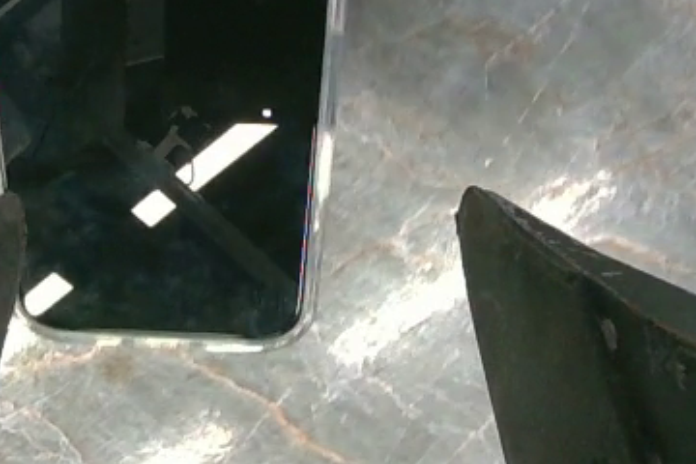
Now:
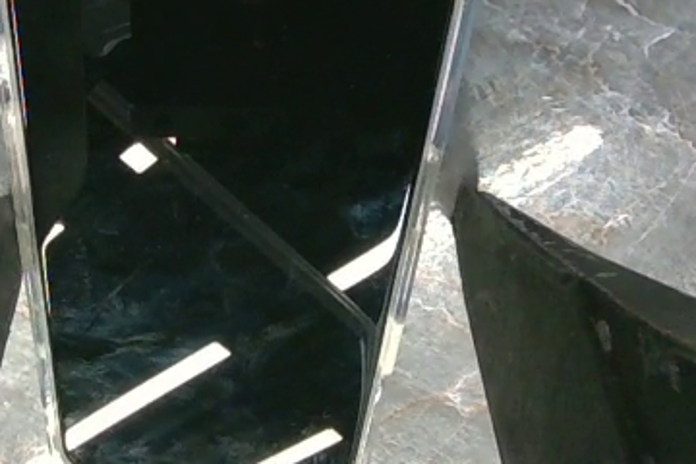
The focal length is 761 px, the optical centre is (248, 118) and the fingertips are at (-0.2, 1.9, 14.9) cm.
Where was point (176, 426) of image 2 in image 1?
[126, 267]
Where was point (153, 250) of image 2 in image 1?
[93, 53]
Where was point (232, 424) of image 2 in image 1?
[180, 262]
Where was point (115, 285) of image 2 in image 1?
[59, 98]
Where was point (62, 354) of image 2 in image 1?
[14, 179]
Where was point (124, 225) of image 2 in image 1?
[66, 32]
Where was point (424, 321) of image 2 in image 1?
[362, 155]
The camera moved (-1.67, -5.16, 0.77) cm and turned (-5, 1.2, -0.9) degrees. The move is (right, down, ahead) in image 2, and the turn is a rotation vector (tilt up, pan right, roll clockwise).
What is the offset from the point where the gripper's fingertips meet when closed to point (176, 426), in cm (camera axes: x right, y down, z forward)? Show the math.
In image 1: (126, 267)
Lens distortion: small
With the camera's turn undone = (126, 267) rotated by (5, -1.2, 0.9) degrees = (109, 197)
Shift in y = 197 - 426 = -229 px
Pixels from centre = 197 - 118 = 79 px
Depth = (focal length × move down - pixels from centre × move ahead) / shift = (761 × (-5.16) - 79 × 0.77) / (-229) = (-3926.76 - 60.83) / (-229) = -3987.59 / (-229) = 17.4 cm
Right of the camera = (x - centre x) × depth / focal length = (176 - 248) × 17.4 / 761 = -1.6 cm
Down from the camera = (y - centre y) × depth / focal length = (426 - 118) × 17.4 / 761 = 7.0 cm
Offset = (right, down, depth) - fingertips = (-1.6, 7.0, 17.4) - (-0.2, 1.9, 14.9) = (-1.4, 5.1, 2.5) cm
Between the fingers? no
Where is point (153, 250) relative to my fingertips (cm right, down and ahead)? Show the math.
In image 1: (93, 53)
Lens distortion: small
With the camera's turn undone = (93, 53) rotated by (5, -1.2, 0.9) degrees = (76, -18)
Shift in y = -18 - 250 = -268 px
Pixels from centre = -18 - 118 = -136 px
Depth = (focal length × move down - pixels from centre × move ahead) / shift = (761 × (-5.16) - (-136) × 0.77) / (-268) = (-3926.76 - (-104.72)) / (-268) = -3822.04 / (-268) = 14.3 cm
Right of the camera = (x - centre x) × depth / focal length = (153 - 248) × 14.3 / 761 = -1.8 cm
Down from the camera = (y - centre y) × depth / focal length = (250 - 118) × 14.3 / 761 = 2.5 cm
Offset = (right, down, depth) - fingertips = (-1.8, 2.5, 14.3) - (-0.2, 1.9, 14.9) = (-1.6, 0.6, -0.6) cm
Between the fingers? yes
